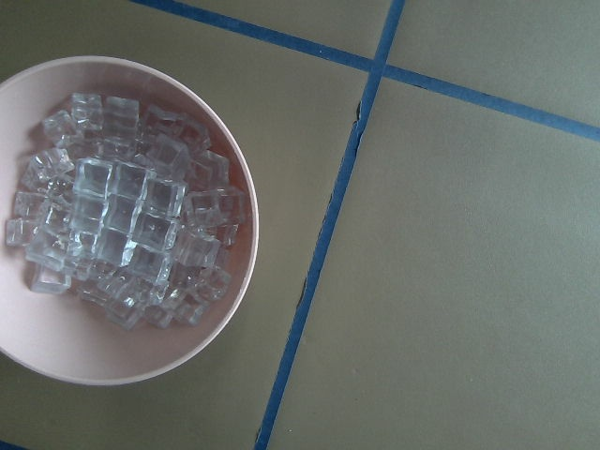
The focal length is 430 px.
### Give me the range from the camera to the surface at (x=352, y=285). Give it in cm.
Depth: 36.0 cm.

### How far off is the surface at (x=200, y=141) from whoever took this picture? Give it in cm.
It's roughly 30.4 cm from the lens.

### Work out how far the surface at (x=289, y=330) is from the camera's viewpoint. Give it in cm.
About 36.4 cm.

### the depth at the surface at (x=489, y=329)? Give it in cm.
It's about 36.0 cm away.

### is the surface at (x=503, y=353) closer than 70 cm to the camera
yes

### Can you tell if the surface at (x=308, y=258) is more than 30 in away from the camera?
no

